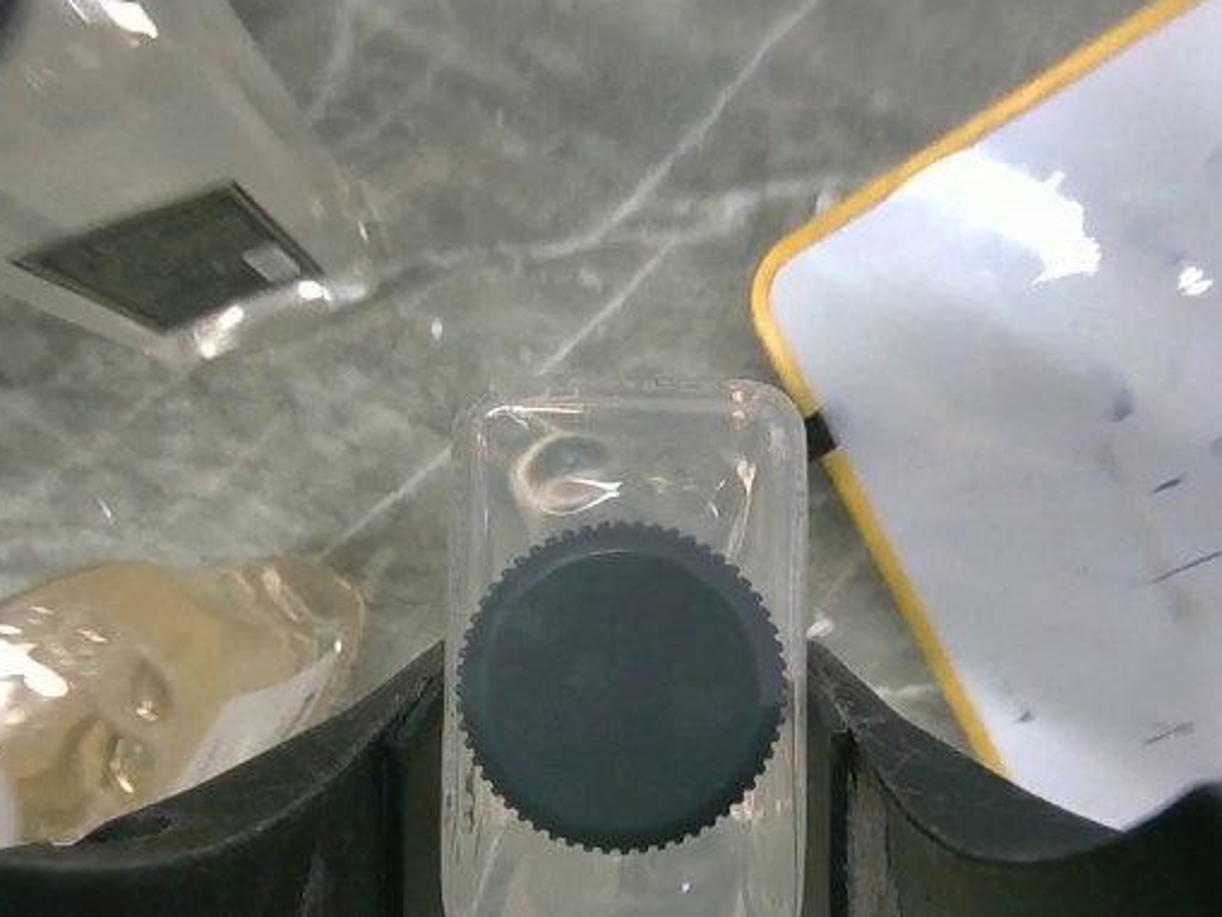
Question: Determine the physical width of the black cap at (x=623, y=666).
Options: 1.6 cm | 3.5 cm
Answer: 3.5 cm

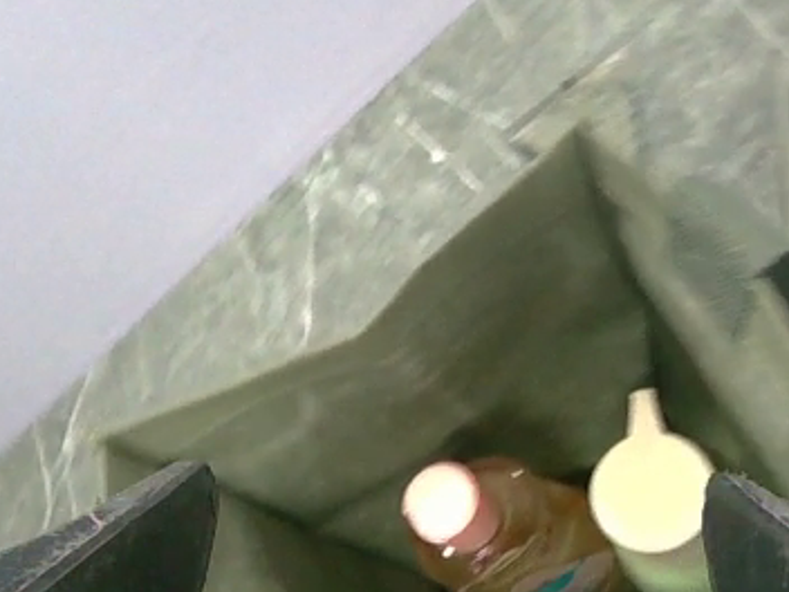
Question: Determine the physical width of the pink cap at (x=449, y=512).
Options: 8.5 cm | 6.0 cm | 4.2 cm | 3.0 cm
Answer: 3.0 cm

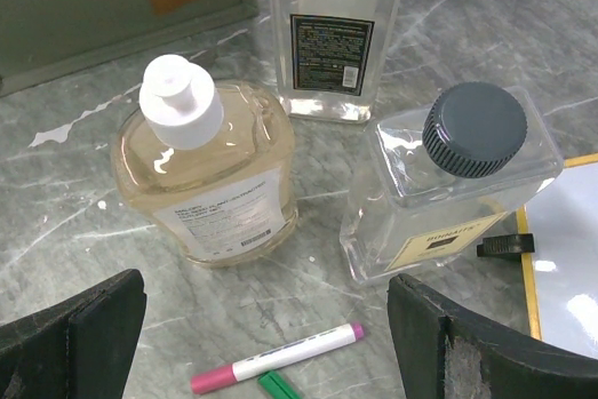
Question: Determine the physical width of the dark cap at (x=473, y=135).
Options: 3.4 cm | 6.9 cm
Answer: 3.4 cm

